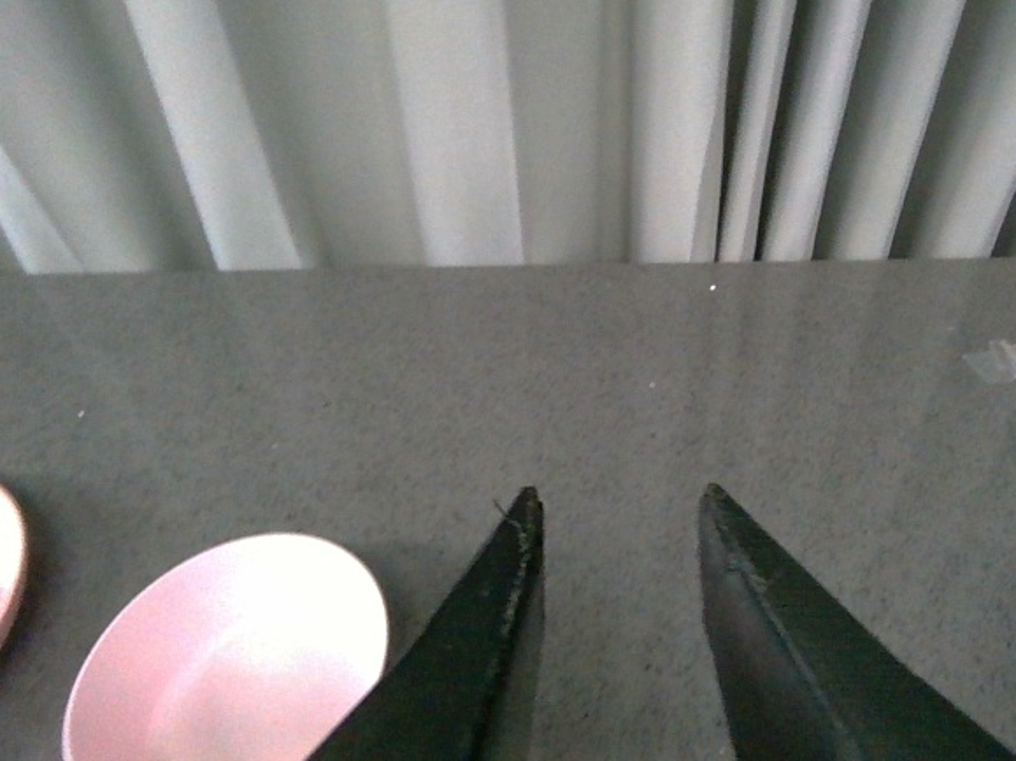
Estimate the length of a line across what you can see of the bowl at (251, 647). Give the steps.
Real size ≈ 11.9 cm
Edge pixels: (95, 647), (385, 647)
Size in pixels = 385 - 95 = 290 px
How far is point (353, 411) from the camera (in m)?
0.47
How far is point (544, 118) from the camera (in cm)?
54.1
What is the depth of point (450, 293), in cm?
59.2
